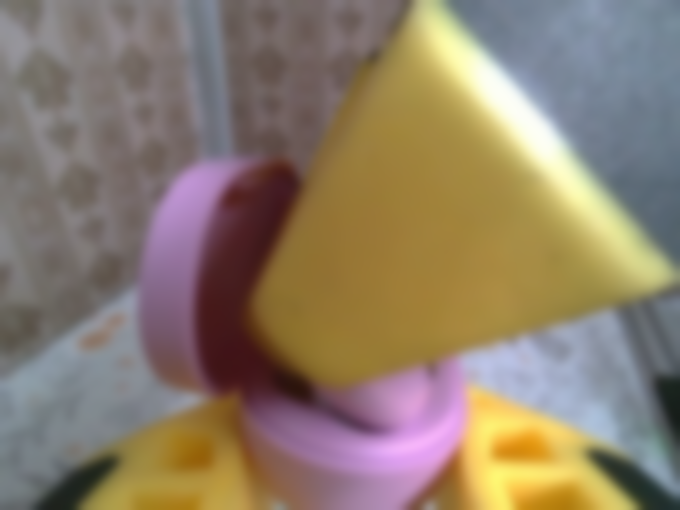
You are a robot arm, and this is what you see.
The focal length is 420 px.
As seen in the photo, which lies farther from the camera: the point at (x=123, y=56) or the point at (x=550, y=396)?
The farther one is the point at (x=123, y=56).

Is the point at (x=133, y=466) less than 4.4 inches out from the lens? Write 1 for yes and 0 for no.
1

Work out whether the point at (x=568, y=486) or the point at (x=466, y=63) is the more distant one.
My answer is the point at (x=568, y=486).

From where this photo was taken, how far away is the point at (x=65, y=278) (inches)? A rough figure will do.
22 inches from the camera.

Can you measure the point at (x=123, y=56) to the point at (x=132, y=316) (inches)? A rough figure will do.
14 inches or so.

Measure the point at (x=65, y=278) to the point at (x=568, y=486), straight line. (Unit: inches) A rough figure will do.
Roughly 26 inches.

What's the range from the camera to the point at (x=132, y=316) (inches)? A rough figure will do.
23 inches, roughly.

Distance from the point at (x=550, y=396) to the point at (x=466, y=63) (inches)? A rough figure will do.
Around 21 inches.

